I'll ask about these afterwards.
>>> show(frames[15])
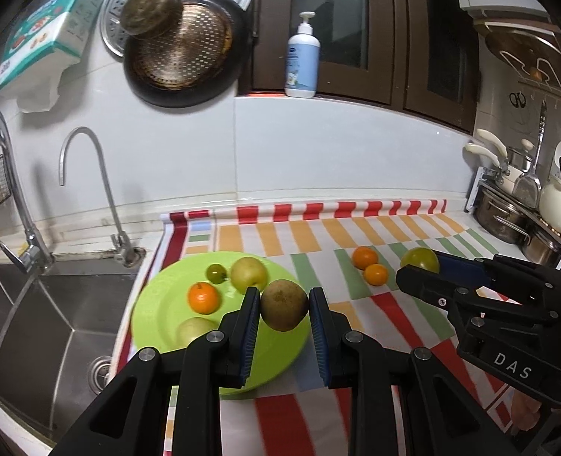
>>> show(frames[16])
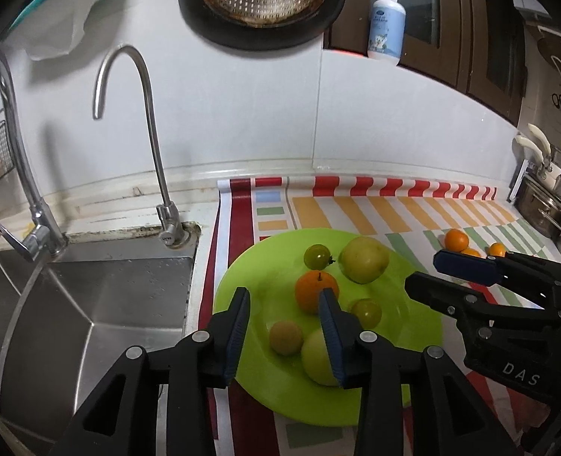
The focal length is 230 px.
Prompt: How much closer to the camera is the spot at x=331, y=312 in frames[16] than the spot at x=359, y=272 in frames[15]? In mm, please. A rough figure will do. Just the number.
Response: 251

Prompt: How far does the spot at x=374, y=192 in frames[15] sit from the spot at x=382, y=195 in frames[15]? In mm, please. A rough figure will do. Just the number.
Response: 27

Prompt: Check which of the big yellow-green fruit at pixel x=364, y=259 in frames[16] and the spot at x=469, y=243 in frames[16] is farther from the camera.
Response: spot at x=469, y=243 in frames[16]

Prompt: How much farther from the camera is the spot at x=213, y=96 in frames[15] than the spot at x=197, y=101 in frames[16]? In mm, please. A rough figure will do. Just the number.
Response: 50

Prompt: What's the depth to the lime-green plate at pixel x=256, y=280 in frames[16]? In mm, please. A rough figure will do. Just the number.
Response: 222

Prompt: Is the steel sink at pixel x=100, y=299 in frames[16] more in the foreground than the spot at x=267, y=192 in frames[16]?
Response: Yes

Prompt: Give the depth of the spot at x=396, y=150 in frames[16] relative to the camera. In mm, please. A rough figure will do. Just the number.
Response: 376

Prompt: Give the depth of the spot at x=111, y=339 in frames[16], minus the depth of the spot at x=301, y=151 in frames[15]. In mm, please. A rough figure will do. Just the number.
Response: -246

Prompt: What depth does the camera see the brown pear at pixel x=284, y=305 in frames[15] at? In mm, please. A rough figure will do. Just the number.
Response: 108

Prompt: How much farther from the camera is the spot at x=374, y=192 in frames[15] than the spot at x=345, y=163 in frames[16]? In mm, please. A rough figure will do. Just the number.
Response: 125

